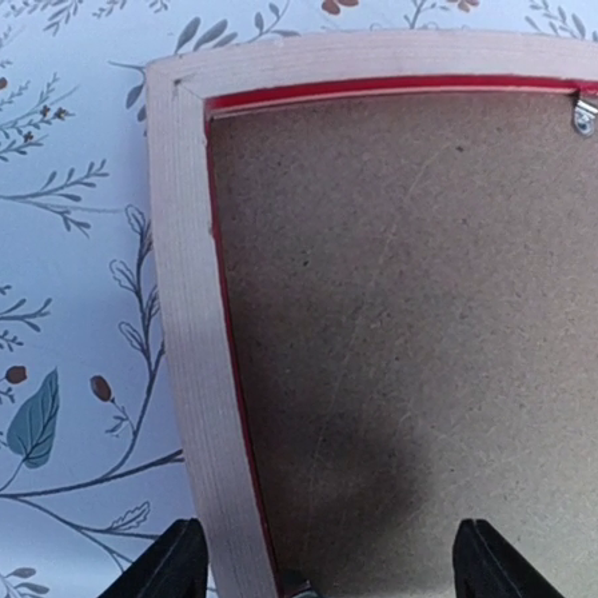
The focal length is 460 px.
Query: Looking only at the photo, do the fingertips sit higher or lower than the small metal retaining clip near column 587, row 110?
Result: lower
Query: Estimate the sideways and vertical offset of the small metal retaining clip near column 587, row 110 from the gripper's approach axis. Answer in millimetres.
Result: right: 84 millimetres, up: 95 millimetres
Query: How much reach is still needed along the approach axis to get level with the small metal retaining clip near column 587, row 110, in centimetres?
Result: ~7.7 centimetres
